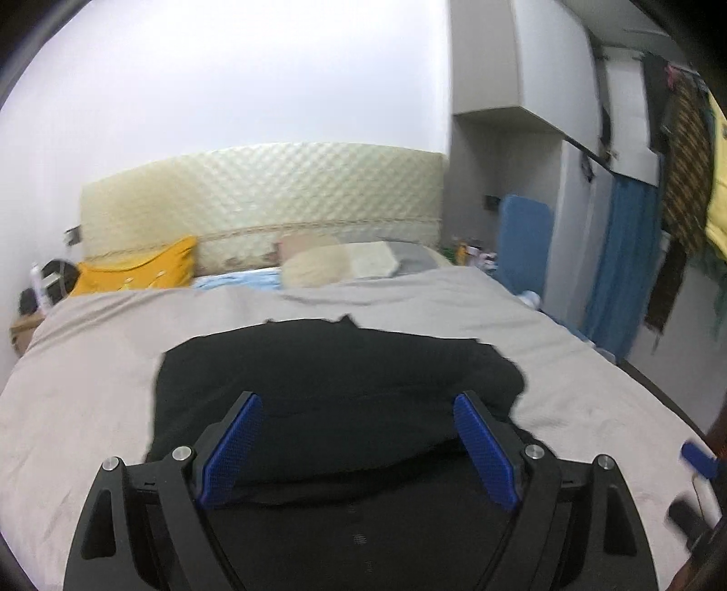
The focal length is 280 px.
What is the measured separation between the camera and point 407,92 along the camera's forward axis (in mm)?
1043

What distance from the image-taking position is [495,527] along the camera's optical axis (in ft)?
0.718

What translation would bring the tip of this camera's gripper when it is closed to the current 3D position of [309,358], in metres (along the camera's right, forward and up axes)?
(-0.056, 0.167, -0.010)

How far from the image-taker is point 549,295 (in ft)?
4.001

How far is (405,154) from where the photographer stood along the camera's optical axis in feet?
3.601

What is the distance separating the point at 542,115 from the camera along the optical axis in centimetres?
75.1

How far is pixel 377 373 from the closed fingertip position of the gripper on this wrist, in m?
0.175

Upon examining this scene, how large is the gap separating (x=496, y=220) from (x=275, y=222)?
1217 mm

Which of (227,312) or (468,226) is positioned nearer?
(227,312)

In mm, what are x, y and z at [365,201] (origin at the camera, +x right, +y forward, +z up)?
(18, 1139, 502)

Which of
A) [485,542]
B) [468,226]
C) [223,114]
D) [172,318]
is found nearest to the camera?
[485,542]

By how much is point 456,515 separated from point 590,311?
197.2 centimetres

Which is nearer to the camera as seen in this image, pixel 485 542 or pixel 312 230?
pixel 485 542

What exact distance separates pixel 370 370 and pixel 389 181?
1063 mm

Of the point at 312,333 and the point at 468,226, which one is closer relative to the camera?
the point at 312,333

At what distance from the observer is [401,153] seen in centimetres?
109.2

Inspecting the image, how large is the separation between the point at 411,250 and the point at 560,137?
96.6cm

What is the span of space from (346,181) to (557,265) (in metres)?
1.111

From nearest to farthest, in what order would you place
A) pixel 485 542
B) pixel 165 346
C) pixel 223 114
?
pixel 485 542 < pixel 165 346 < pixel 223 114

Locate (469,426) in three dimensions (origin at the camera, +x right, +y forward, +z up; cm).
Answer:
(4.3, 10.1, -4.4)

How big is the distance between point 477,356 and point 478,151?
4.475 feet

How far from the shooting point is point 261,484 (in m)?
0.225

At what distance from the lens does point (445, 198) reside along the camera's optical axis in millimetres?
1274

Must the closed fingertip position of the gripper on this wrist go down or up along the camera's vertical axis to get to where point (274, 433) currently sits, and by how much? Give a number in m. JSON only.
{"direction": "down", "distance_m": 0.078}

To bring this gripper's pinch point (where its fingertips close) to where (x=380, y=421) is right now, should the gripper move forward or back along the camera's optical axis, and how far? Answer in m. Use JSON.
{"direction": "forward", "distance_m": 0.137}

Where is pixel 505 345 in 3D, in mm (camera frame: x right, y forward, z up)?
(342, 600, -66)

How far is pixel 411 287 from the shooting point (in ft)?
2.780
